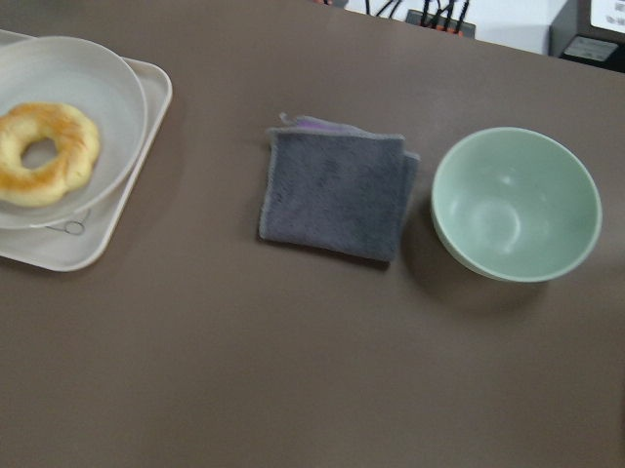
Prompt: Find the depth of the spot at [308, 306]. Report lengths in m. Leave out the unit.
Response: 0.386

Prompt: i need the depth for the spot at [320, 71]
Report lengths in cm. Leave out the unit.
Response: 46.7

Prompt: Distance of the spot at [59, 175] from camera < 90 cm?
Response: Yes

